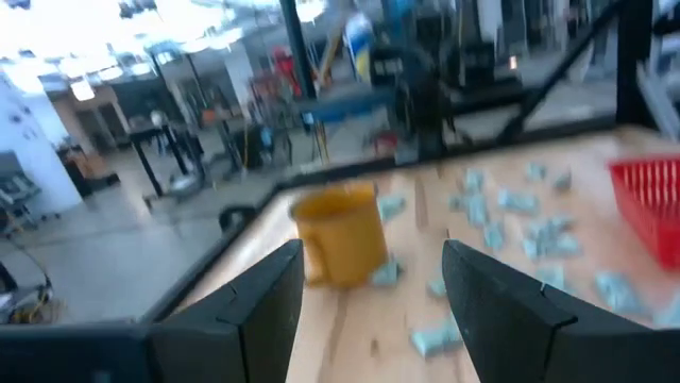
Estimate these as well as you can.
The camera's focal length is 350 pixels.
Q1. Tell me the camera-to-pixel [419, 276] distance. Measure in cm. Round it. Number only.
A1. 36

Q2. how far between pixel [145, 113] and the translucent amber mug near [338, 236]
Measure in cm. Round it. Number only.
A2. 370

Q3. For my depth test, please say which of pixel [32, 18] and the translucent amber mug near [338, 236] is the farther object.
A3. pixel [32, 18]

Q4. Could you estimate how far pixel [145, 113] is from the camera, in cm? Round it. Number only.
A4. 339

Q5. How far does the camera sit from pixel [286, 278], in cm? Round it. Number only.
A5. 8

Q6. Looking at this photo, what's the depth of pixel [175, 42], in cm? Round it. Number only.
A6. 321

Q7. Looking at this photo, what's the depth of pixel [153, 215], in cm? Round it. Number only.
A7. 286

